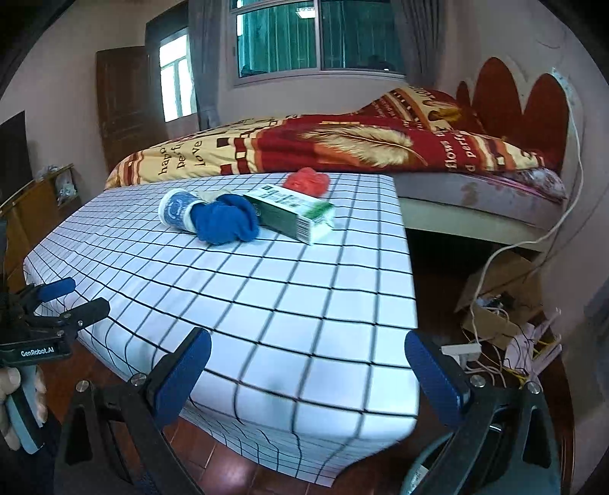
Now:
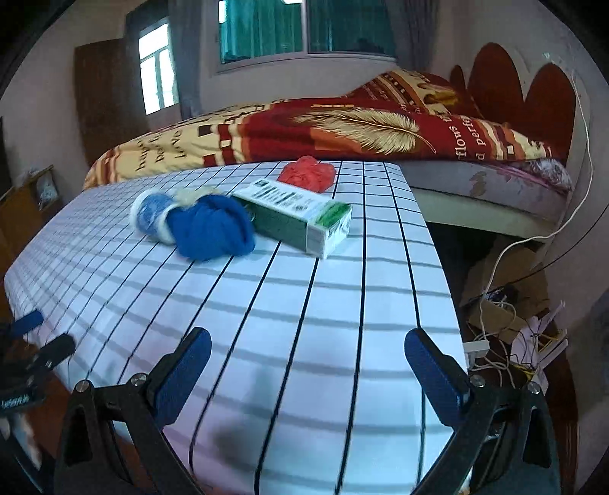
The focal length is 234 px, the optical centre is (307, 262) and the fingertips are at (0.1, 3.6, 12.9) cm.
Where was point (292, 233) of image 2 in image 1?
[287, 224]
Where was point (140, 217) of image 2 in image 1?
[168, 210]
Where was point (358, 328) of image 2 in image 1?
[329, 288]
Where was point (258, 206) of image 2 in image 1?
[263, 203]
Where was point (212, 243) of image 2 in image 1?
[226, 230]
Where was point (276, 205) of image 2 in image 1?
[276, 203]
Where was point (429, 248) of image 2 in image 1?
[400, 240]
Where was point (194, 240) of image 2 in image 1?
[212, 228]
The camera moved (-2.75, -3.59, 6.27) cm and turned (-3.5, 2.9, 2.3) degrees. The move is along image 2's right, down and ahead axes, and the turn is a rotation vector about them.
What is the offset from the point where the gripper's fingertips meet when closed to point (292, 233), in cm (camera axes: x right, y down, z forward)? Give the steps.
Same point in image 1: (287, 224)
Lens distortion: small
Without the rotation = (287, 224) rotated by (3.5, -2.9, -2.3) degrees = (273, 210)
Disparity in y = 210 - 233 = -23 px
Pixels from centre = 210 - 262 = -52 px
Depth = (focal length × move down - pixels from centre × move ahead) / disparity = (234 × (-3.59) - (-52) × 6.27) / (-23) = (-840.06 - (-326.04)) / (-23) = -514.02 / (-23) = 22.3 cm
Right of the camera = (x - centre x) × depth / focal length = (292 - 307) × 22.3 / 234 = -1.4 cm
Down from the camera = (y - centre y) × depth / focal length = (233 - 262) × 22.3 / 234 = -2.8 cm
Offset = (right, down, depth) - fingertips = (-1.4, -2.8, 22.3) - (0.1, 3.6, 12.9) = (-1.5, -6.4, 9.4) cm
Is that point where the fingertips would close? no
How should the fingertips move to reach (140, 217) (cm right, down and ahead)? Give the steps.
Same point in image 1: (168, 210)
Lens distortion: large, but it mostly cancels out here
Without the rotation = (168, 210) rotated by (3.5, -2.9, -2.3) degrees = (147, 199)
Disparity in y = 199 - 217 = -18 px
Pixels from centre = 199 - 262 = -63 px
Depth = (focal length × move down - pixels from centre × move ahead) / disparity = (234 × (-3.59) - (-63) × 6.27) / (-18) = (-840.06 - (-395.01)) / (-18) = -445.05 / (-18) = 24.7 cm
Right of the camera ≈ -22.0 cm
Down from the camera ≈ -5.9 cm
Offset = (right, down, depth) - fingertips = (-22.0, -5.9, 24.7) - (0.1, 3.6, 12.9) = (-22.1, -9.5, 11.8) cm
Is that point where the fingertips would close? no
